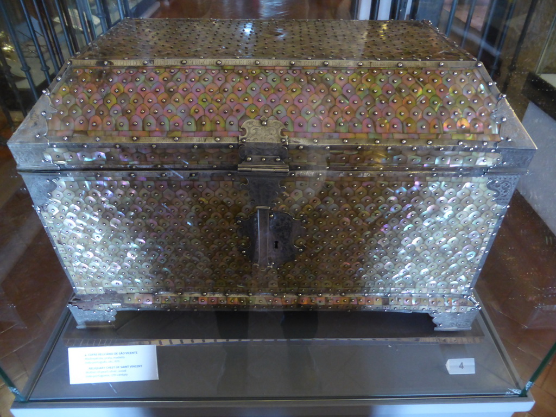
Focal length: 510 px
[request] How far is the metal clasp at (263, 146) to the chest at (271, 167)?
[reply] 29 mm
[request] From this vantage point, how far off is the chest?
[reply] 656 mm
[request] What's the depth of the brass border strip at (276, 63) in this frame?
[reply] 676 mm
